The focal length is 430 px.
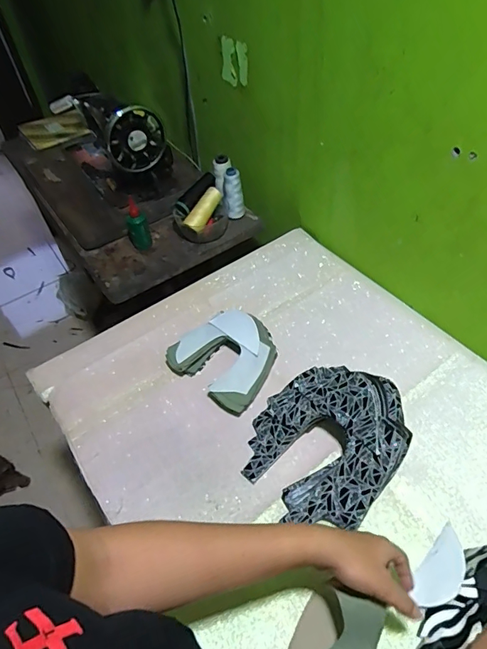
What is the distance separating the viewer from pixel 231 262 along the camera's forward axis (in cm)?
88.2

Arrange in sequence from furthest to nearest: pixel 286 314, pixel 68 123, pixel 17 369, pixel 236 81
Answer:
pixel 17 369
pixel 68 123
pixel 236 81
pixel 286 314

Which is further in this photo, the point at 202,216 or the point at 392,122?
the point at 202,216

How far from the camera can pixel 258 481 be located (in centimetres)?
59.2

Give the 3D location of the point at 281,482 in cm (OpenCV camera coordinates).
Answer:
(5.2, 21.8, 59.1)

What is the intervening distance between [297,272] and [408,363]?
27.7cm

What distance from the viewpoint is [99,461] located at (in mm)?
628

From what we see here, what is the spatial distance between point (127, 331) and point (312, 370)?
355 mm

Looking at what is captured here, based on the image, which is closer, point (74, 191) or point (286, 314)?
point (286, 314)

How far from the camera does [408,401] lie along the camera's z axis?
0.656 m

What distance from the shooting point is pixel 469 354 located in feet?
2.274

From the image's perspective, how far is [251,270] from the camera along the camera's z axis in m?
0.867

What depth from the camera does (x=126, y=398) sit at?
0.694 meters

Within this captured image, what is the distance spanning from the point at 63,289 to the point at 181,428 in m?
1.356

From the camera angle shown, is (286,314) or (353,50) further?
(286,314)

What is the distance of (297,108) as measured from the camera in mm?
787

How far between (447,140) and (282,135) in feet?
1.356

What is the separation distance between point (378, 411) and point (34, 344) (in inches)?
61.60

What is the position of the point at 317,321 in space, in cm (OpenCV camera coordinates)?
(13.5, -0.6, 77.8)

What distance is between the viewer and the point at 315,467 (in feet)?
1.978

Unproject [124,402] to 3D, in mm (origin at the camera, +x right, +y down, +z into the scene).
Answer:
(-191, 126, 690)

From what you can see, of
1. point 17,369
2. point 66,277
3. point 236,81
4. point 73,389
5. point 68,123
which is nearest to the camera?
point 73,389

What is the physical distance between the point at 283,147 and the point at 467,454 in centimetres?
67.9
